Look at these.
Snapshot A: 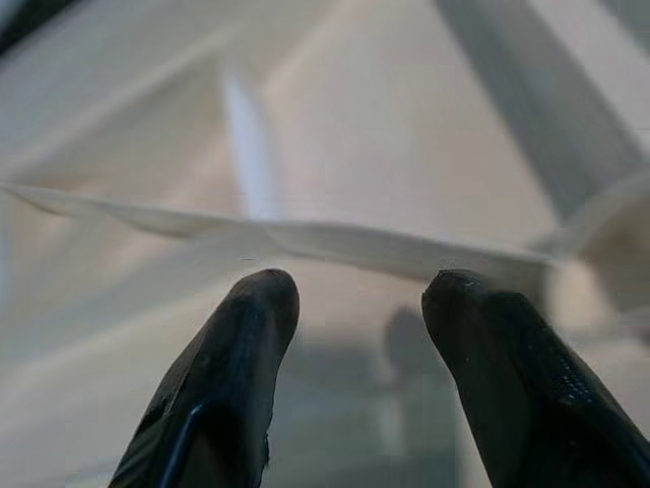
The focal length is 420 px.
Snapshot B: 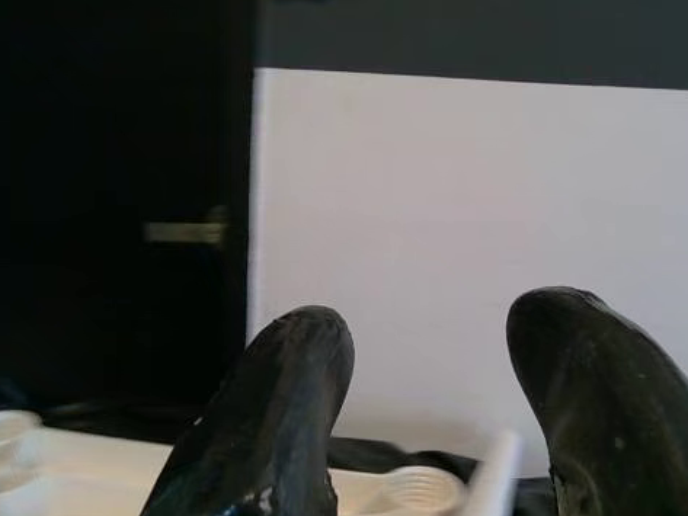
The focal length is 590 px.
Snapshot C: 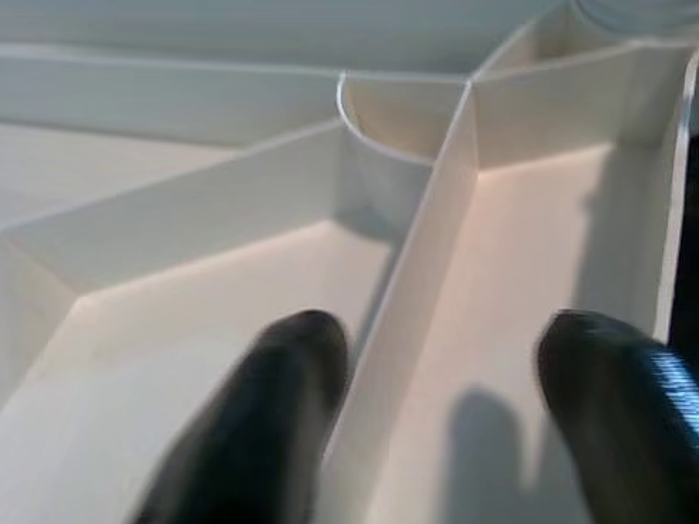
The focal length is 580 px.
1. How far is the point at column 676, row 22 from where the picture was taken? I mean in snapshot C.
0.144 metres
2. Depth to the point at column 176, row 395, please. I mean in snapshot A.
0.062 metres
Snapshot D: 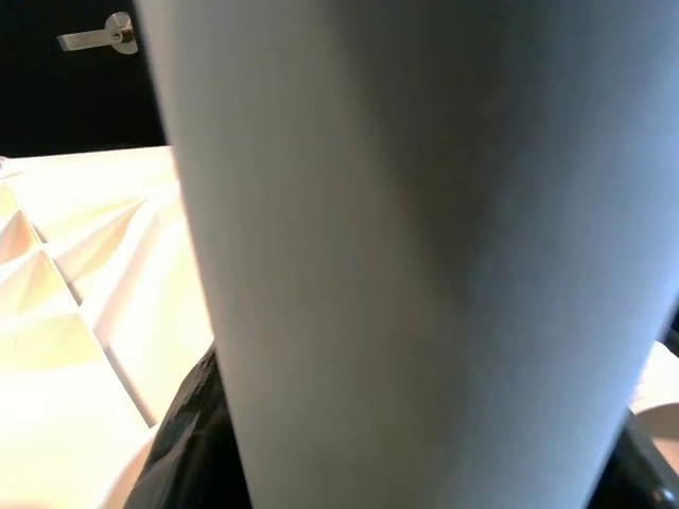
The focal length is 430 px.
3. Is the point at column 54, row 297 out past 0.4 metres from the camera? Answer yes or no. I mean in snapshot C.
no
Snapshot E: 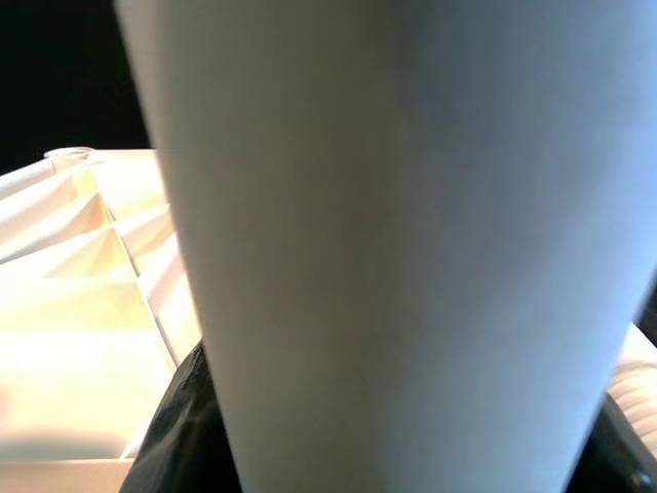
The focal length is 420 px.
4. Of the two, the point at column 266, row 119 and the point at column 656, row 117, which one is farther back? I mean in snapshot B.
the point at column 266, row 119
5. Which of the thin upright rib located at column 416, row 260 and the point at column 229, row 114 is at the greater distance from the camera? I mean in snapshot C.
the point at column 229, row 114
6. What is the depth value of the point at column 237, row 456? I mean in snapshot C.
0.064 metres
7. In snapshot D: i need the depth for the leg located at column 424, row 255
0.048 metres
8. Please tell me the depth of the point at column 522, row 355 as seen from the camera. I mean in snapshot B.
0.093 metres
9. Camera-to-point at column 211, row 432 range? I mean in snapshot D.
0.063 metres
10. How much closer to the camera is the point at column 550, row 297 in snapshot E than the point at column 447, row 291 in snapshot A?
0.037 metres
